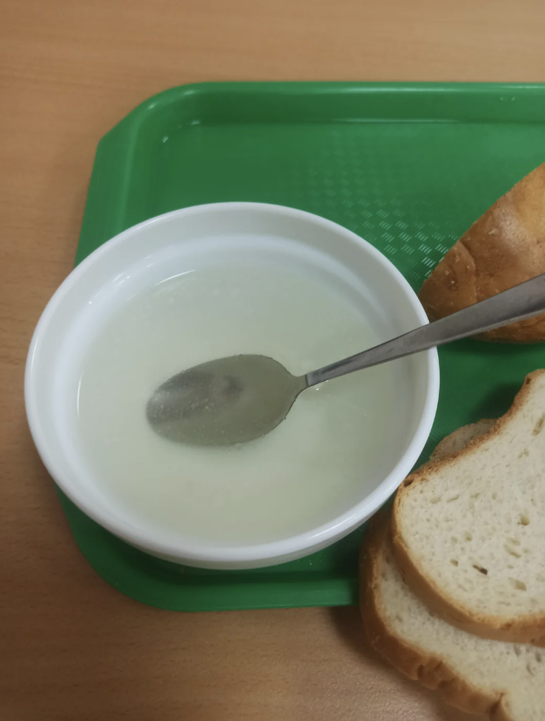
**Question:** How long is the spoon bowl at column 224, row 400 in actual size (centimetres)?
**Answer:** Around 6.9 centimetres

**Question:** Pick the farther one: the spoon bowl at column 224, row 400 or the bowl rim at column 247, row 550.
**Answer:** The spoon bowl

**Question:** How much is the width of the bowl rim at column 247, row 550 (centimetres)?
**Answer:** Around 14.2 centimetres

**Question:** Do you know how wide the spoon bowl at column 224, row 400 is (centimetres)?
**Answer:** Around 3.6 centimetres

